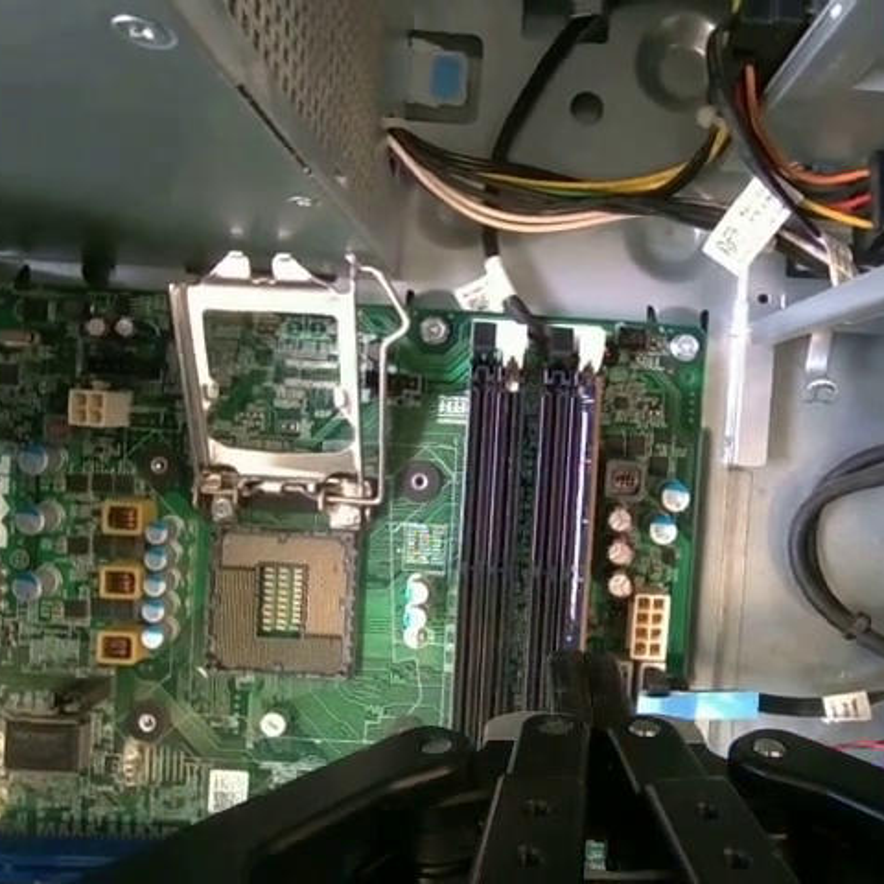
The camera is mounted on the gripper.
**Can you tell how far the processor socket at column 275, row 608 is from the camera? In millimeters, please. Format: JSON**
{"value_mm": 210}

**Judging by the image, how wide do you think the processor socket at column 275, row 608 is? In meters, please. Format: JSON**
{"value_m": 0.041}

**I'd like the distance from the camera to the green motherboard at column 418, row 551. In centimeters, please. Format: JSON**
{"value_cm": 21.2}

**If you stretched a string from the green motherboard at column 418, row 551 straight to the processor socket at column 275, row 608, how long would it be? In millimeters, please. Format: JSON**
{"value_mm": 45}

